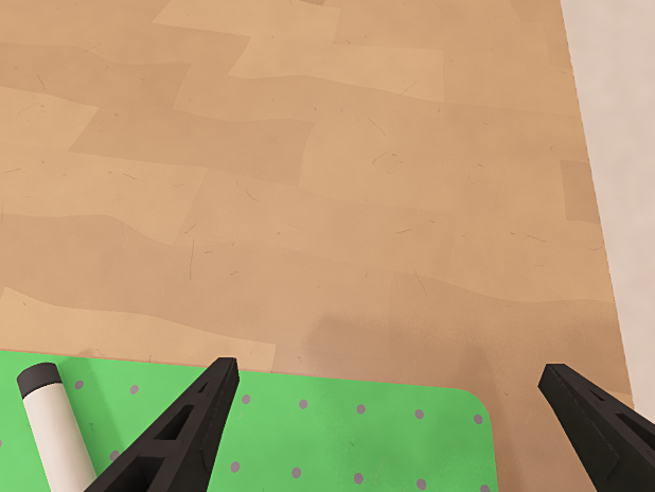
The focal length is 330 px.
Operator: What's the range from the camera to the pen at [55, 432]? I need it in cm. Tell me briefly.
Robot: The camera is 10.1 centimeters from the pen at [55, 432].
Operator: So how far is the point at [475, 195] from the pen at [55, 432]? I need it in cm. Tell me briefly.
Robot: About 17.5 centimeters, straight-line.
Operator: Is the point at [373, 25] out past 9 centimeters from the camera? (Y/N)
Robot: Y
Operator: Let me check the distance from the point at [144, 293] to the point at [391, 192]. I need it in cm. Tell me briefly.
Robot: It's about 11.1 centimeters.
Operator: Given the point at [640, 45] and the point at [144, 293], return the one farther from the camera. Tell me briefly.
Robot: The point at [640, 45], by depth.
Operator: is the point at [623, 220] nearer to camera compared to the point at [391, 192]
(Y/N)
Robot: N
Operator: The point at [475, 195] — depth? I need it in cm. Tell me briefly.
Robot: Estimated at 14.8 centimeters.
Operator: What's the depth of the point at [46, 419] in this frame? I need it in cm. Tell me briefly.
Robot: Somewhere near 10.2 centimeters.
